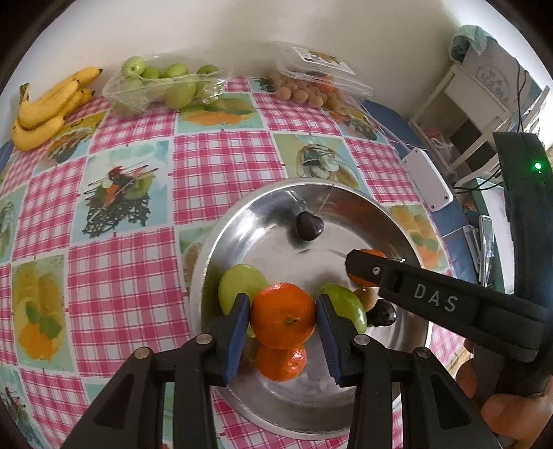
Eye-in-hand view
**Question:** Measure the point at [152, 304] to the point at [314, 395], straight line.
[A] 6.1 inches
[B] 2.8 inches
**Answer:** [A]

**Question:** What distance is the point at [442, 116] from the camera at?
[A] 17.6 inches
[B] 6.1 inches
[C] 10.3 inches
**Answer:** [A]

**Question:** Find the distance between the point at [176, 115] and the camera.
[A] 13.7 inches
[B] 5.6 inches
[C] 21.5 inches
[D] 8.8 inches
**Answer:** [D]

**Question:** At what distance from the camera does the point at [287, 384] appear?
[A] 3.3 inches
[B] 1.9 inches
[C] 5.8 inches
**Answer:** [C]

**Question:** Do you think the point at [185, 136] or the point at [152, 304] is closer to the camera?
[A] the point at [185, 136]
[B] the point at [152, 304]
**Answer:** [B]

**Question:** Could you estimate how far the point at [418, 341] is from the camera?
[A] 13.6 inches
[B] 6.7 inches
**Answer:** [B]

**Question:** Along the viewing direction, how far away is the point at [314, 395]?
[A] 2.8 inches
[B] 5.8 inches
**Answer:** [B]

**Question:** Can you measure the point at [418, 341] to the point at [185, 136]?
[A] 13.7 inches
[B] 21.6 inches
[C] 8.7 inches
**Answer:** [A]

